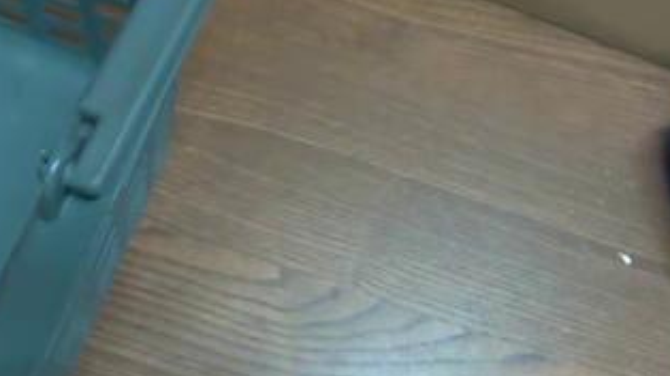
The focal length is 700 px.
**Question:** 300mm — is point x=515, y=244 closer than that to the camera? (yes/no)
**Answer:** No.

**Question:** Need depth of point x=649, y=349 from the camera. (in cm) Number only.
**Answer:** 47.9

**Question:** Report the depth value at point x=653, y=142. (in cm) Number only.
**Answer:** 53.2

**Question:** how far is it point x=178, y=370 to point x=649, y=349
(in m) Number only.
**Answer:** 0.322

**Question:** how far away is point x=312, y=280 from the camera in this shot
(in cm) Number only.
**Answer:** 45.5

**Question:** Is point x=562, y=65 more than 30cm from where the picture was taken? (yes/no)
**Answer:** Yes.

